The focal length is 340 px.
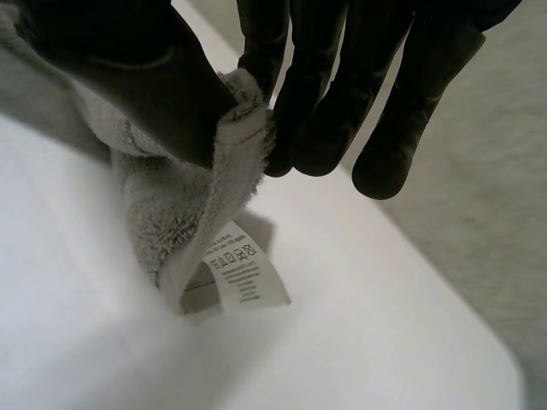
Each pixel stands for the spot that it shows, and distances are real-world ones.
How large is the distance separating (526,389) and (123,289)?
683 mm

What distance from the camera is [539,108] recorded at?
503 mm

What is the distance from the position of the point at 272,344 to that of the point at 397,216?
15.29 inches

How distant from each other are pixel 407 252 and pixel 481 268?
5.04 inches

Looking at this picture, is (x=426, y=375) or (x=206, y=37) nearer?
(x=426, y=375)

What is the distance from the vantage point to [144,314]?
0.354 m

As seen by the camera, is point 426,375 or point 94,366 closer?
point 94,366

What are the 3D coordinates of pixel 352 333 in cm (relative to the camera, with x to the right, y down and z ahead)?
(10.9, 17.5, 44.7)

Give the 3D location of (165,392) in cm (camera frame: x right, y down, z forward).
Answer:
(-10.2, 18.6, 32.6)

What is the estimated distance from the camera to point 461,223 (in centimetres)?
59.7

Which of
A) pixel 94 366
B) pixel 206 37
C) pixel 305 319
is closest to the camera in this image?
pixel 94 366

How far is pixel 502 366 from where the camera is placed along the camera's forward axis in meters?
0.551

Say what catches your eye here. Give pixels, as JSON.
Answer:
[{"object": "white care label", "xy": [244, 278]}]

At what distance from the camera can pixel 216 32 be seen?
2.674 feet

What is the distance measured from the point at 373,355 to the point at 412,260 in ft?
0.767

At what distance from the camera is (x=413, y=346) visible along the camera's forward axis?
18.68 inches

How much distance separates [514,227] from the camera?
55.2 cm

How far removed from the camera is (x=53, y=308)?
0.317 meters
